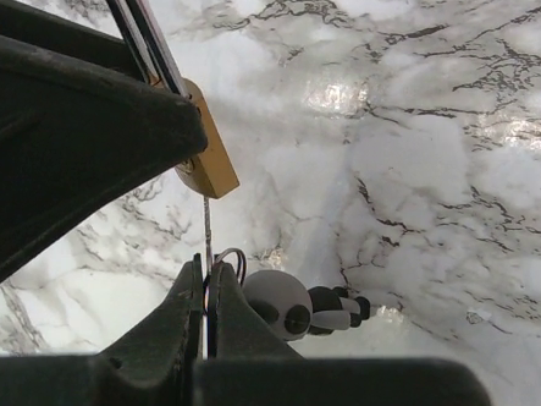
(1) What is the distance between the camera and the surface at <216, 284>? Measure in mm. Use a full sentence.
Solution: The camera is separated from the surface at <216, 284> by 124 mm.
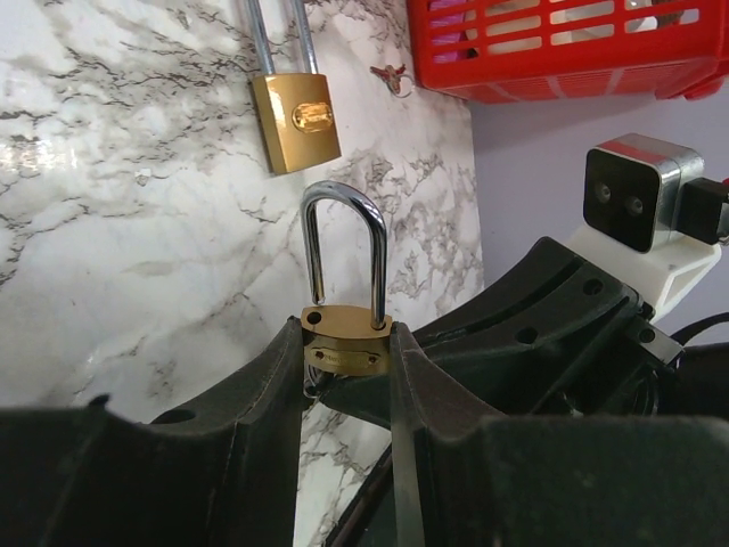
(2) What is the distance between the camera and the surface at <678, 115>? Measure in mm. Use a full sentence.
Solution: The camera is separated from the surface at <678, 115> by 548 mm.
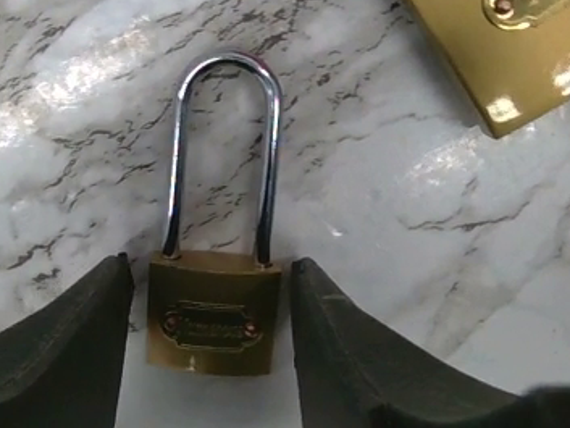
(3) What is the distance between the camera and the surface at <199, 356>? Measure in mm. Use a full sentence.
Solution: The camera is separated from the surface at <199, 356> by 148 mm.
